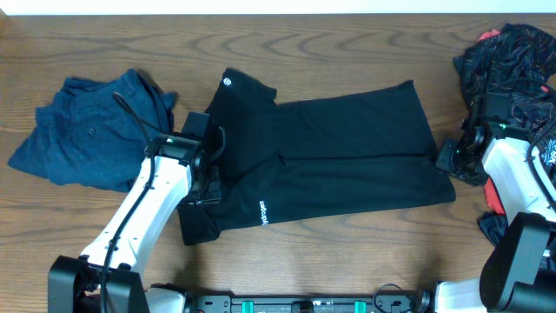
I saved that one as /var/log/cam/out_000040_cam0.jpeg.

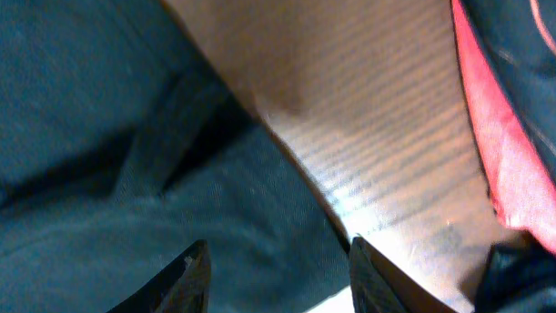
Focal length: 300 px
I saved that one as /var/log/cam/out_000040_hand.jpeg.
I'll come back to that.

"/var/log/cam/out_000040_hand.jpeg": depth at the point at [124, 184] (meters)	0.15
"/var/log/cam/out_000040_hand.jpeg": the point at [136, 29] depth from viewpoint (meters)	0.12
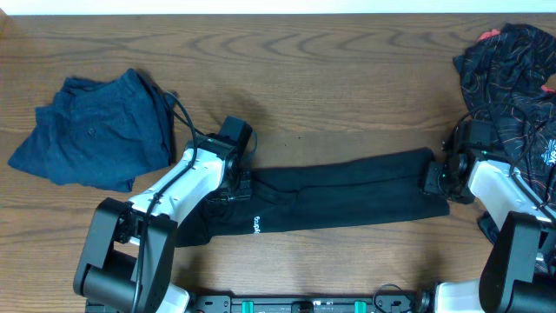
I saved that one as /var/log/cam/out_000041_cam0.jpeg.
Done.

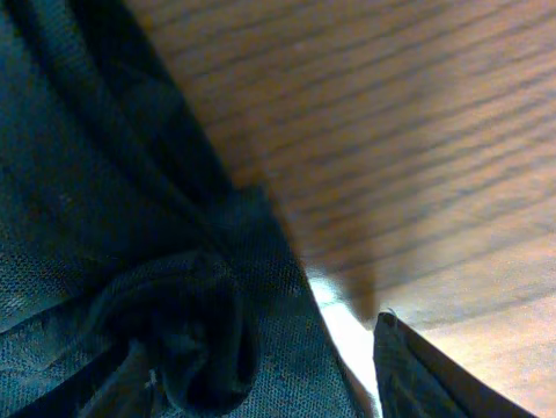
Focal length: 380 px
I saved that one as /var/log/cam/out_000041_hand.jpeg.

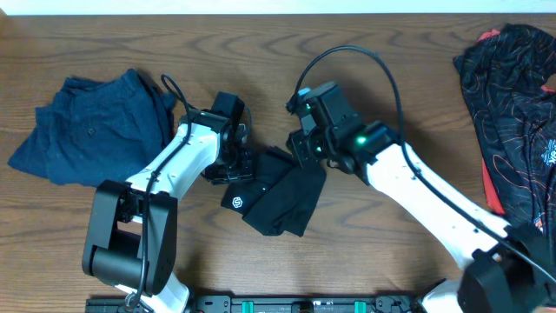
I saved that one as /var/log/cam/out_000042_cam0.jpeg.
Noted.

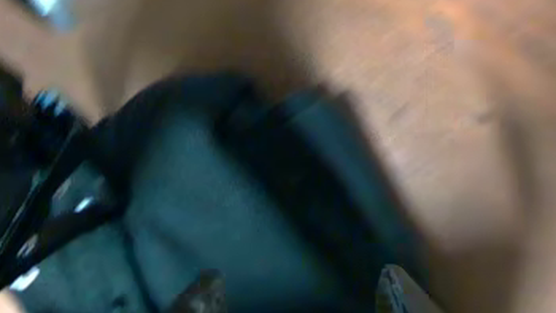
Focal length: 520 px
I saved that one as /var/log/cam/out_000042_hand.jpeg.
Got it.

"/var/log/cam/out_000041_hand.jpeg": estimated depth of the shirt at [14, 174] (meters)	0.08
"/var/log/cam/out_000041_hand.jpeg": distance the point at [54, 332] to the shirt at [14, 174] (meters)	0.04
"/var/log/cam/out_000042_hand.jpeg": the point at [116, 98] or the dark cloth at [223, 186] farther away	point at [116, 98]
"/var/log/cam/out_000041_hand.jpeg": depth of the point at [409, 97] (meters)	0.08
